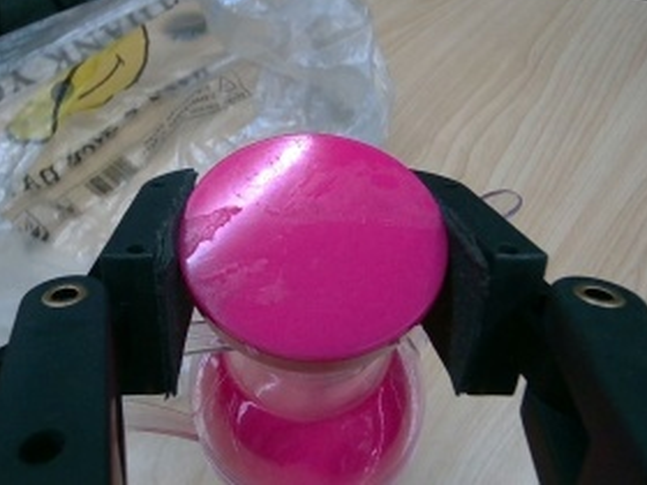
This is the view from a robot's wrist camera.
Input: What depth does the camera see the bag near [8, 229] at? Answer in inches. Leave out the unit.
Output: 7.3
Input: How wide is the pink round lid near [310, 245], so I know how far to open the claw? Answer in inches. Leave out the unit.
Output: 1.8
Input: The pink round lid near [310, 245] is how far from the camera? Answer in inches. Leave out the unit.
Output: 3.3
